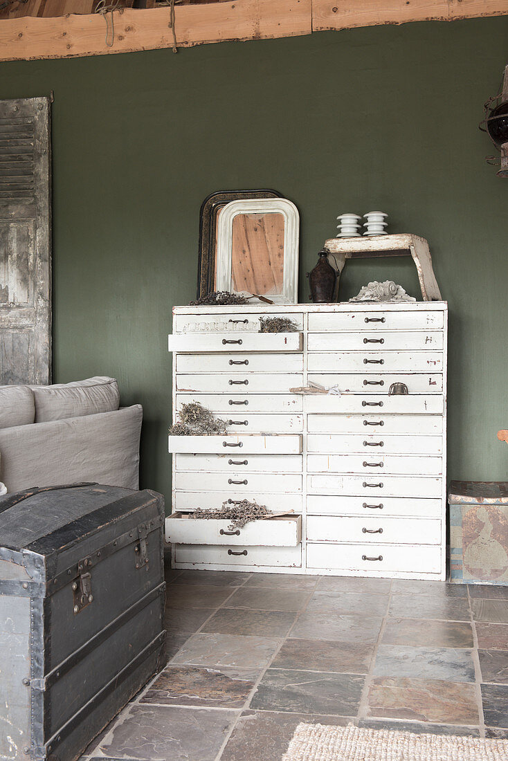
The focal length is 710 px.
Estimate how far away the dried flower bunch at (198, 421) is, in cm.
399.6
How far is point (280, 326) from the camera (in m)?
3.910
